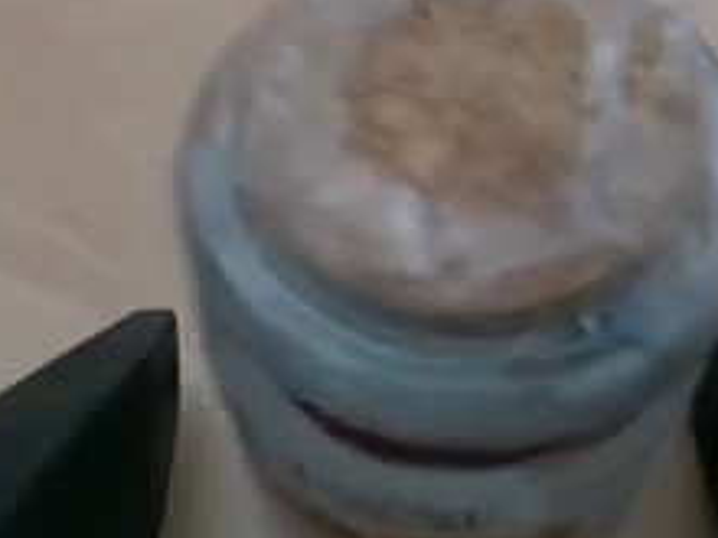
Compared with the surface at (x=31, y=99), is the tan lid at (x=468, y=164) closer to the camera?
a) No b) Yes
b)
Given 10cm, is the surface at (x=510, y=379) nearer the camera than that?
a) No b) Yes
b)
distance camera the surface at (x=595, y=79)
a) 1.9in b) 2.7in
b)
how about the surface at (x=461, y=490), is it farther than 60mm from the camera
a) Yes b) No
a)
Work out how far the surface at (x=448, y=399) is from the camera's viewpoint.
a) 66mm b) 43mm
a)
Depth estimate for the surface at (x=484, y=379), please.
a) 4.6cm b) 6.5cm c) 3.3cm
b)
